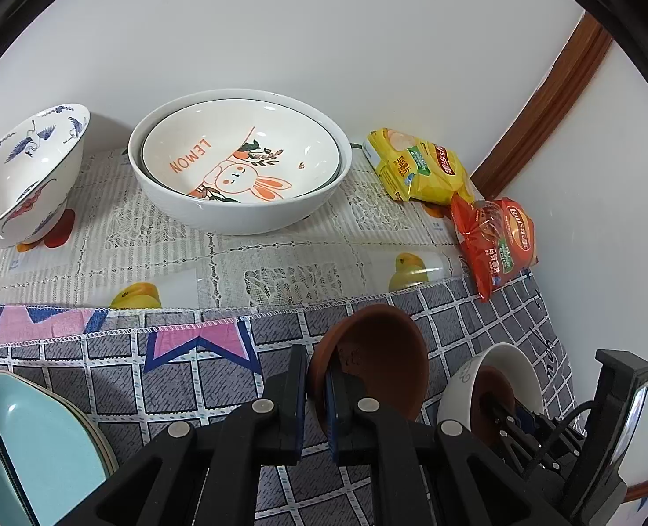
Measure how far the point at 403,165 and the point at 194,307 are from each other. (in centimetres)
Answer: About 27.1 centimetres apart.
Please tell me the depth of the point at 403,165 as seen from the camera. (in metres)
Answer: 0.302 metres from the camera.
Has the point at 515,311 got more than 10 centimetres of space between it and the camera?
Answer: Yep.
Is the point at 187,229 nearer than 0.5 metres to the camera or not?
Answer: Yep.
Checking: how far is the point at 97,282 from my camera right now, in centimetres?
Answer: Maybe 16.0 centimetres.
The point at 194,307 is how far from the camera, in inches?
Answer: I'd say 6.9 inches.
